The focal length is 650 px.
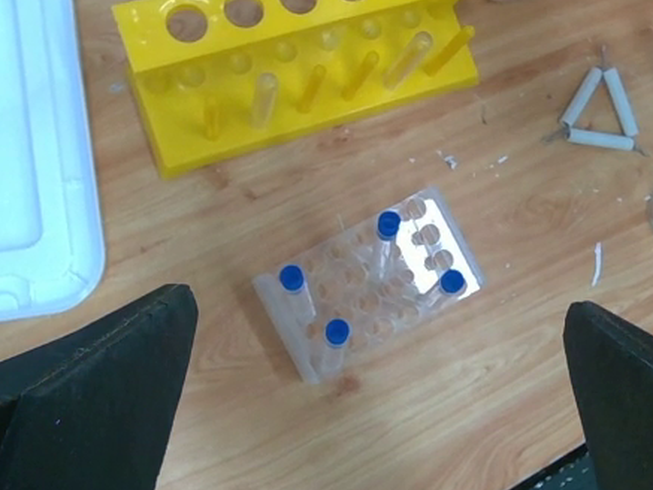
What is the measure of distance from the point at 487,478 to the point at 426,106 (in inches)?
10.45

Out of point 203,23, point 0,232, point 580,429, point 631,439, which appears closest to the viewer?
point 631,439

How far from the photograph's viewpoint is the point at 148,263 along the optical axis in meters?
0.420

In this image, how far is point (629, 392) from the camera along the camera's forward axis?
0.345 feet

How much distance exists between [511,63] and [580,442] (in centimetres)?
28.6

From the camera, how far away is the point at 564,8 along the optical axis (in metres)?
0.492

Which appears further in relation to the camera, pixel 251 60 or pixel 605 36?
pixel 605 36

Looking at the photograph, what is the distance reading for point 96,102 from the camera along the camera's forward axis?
42.6 centimetres

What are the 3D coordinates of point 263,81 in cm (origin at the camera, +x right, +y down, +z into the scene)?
(-3.4, -9.0, 35.4)

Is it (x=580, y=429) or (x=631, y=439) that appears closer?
(x=631, y=439)

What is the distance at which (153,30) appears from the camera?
1.132 feet

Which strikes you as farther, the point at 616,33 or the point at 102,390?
the point at 616,33

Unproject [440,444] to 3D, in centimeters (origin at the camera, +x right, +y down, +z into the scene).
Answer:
(7.8, 13.5, 43.8)

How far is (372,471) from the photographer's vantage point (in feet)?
1.408

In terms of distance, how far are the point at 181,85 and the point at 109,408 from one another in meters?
0.343

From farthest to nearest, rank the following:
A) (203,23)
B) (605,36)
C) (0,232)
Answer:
(605,36) > (0,232) > (203,23)

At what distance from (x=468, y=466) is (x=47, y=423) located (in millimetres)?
397

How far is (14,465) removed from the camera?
8.2 centimetres

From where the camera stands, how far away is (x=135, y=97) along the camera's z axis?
430mm

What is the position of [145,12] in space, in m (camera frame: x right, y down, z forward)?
(-0.095, -0.123, 0.346)

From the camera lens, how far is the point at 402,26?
435 mm

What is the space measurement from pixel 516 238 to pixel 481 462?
0.523 ft

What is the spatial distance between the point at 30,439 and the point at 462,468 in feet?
1.304
